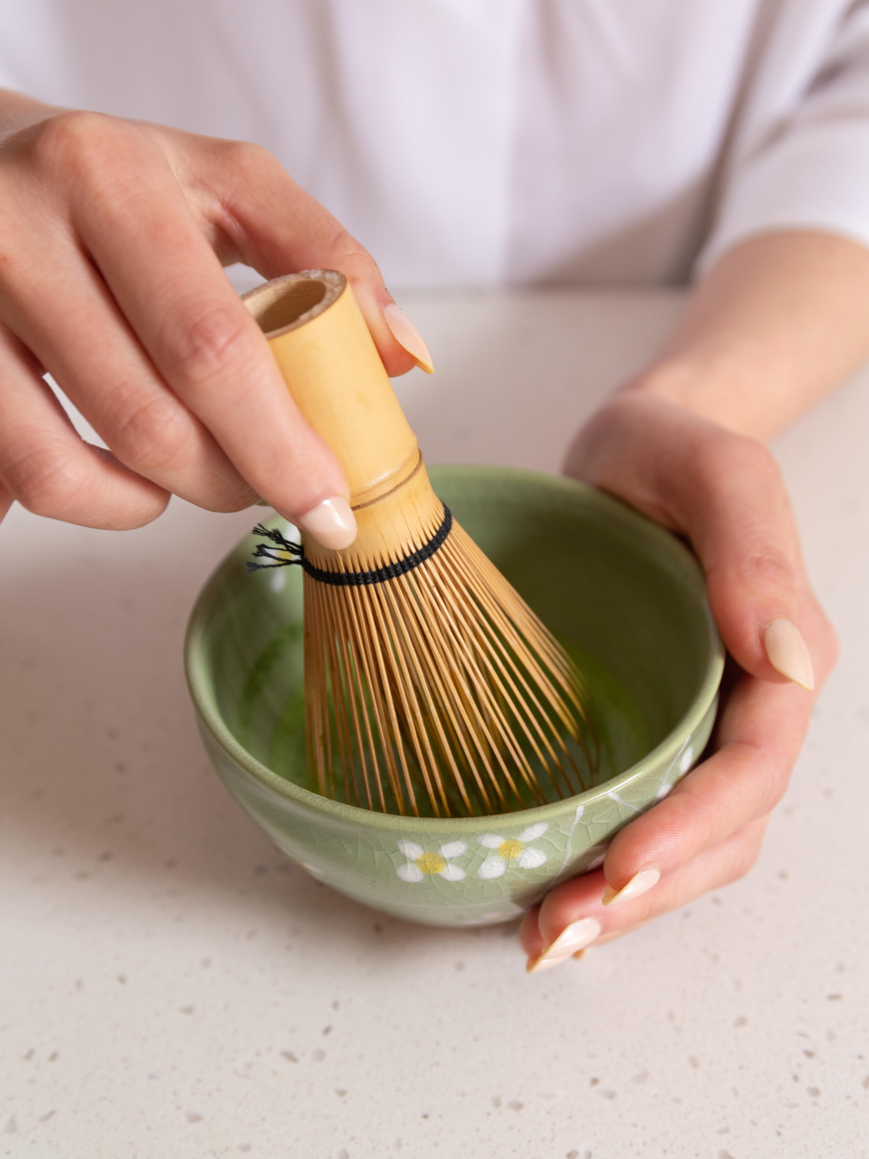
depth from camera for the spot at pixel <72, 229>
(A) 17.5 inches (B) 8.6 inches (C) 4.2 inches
B

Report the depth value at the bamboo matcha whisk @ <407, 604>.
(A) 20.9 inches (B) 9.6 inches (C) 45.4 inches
B

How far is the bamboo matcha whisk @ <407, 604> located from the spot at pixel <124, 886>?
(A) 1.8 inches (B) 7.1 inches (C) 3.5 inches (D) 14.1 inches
C

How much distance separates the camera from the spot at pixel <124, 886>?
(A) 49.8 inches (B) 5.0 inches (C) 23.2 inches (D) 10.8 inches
D

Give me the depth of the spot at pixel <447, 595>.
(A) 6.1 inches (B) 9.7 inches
B

